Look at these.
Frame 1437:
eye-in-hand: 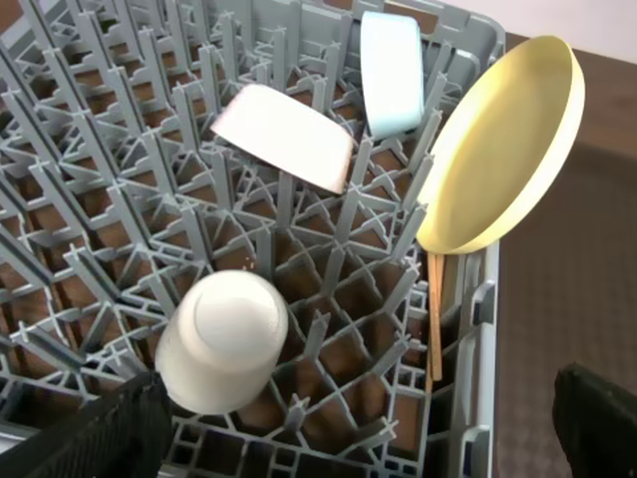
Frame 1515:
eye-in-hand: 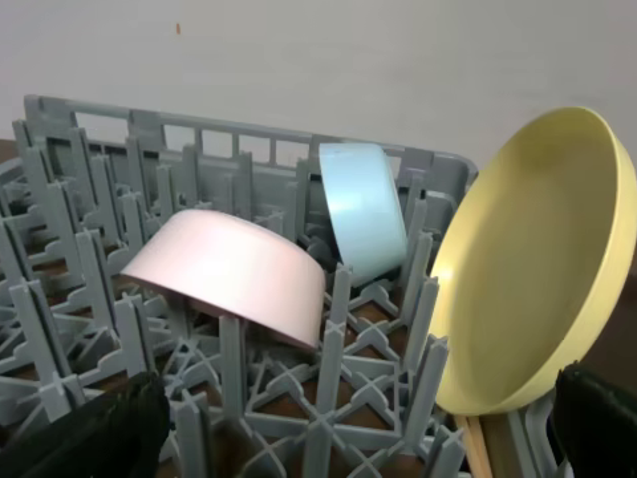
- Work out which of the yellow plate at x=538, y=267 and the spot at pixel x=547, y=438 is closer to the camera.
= spot at pixel x=547, y=438
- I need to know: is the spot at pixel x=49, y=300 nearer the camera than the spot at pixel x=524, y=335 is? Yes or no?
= No
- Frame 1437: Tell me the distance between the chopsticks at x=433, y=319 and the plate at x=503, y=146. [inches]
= 6.0
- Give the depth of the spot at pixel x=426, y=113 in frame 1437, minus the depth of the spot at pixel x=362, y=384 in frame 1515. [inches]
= 6.9
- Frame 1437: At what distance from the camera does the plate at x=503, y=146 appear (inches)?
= 13.5
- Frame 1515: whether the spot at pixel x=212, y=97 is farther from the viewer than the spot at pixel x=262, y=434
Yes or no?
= Yes
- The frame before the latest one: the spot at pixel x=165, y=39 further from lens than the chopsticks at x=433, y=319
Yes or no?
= Yes
